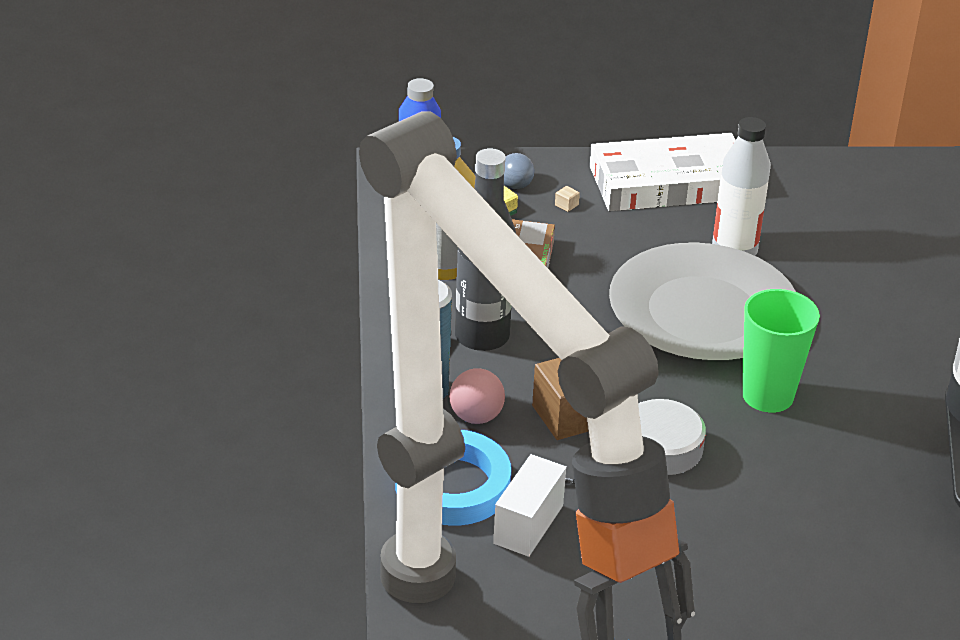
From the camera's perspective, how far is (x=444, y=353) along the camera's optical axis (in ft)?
6.92

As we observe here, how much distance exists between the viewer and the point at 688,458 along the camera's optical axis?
2.06m

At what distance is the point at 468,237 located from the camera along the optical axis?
1.64 m

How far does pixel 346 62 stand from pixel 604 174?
167.1 cm

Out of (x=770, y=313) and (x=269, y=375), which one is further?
(x=269, y=375)

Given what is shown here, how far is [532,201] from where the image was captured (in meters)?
2.44

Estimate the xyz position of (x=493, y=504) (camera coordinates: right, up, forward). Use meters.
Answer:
(0.013, -0.180, 2.013)

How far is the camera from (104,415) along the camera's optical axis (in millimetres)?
3185

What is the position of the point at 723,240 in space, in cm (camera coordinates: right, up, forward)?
(27.8, 9.1, 235.3)

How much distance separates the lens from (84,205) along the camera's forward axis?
3.62 m

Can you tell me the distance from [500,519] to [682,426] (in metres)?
0.23

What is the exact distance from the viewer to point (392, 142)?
1.64 m

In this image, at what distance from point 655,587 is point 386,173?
21.03 inches

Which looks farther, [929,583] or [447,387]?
[447,387]

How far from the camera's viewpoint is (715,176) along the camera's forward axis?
2435 mm

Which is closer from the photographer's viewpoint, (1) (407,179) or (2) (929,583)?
(1) (407,179)

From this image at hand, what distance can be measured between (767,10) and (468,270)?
7.352 ft
